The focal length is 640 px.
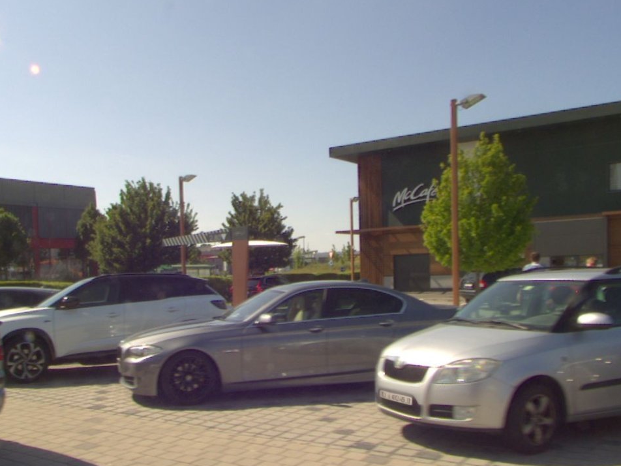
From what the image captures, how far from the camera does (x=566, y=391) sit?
565cm

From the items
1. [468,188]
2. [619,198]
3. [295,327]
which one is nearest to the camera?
[295,327]

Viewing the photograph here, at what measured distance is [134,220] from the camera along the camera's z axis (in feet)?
103

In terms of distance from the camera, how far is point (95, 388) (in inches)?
347

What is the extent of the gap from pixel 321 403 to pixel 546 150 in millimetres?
33766

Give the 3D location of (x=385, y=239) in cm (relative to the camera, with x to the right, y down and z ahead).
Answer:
(476, 49, 4282)

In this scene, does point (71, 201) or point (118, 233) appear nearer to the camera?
point (118, 233)

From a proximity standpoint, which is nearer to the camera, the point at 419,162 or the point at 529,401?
the point at 529,401

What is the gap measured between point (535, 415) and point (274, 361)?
3363 millimetres

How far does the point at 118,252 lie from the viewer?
31246 mm

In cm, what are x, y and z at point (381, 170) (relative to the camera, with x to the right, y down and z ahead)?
(443, -382, 4309)

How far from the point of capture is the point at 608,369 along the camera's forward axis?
5828mm

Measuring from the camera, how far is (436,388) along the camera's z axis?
5.49 m

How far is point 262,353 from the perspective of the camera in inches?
309

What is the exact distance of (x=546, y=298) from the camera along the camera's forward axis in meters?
7.49

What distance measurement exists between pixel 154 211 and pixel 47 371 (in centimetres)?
2280

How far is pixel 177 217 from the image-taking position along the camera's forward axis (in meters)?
33.0

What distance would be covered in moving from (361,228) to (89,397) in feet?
119

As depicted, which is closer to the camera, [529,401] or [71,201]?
[529,401]

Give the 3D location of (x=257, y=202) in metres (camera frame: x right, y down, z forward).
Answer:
(-3.49, -1.85, 41.14)

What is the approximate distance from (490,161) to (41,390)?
46.2 feet

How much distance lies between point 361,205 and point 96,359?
34.7 m

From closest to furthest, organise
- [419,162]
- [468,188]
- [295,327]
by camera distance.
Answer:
[295,327] < [468,188] < [419,162]
